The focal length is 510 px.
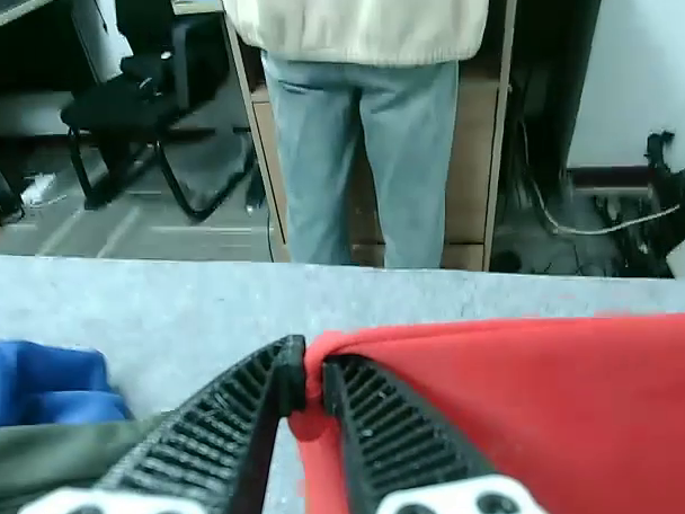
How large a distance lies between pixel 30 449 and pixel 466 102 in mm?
945

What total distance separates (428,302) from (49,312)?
32.0 cm

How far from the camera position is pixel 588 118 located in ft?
4.912

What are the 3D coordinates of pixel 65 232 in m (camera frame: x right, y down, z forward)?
(-0.905, -0.079, 1.662)

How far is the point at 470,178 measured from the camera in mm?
1126

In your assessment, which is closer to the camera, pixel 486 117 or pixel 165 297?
pixel 165 297

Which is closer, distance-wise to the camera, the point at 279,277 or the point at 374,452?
the point at 374,452

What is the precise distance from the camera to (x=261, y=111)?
3.515 feet

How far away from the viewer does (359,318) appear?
397mm

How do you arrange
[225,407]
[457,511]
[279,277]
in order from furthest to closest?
1. [279,277]
2. [225,407]
3. [457,511]

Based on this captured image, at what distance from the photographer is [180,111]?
145.2cm

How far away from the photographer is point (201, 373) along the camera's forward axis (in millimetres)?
370

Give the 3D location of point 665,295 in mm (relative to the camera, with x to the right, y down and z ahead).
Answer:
(239, 29, 388)

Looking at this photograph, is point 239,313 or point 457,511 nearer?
point 457,511

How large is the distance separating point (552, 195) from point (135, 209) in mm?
1355

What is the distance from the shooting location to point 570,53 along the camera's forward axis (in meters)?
1.461

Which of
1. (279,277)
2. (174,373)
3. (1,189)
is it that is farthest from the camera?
(1,189)

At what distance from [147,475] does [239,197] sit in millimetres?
1688

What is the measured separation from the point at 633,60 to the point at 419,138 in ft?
2.920

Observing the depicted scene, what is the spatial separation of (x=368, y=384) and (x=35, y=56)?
210.0 cm

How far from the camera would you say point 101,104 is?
4.931ft

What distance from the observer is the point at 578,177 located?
5.285 ft

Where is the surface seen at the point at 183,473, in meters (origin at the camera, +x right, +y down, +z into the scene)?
(-0.026, 0.035, 0.082)
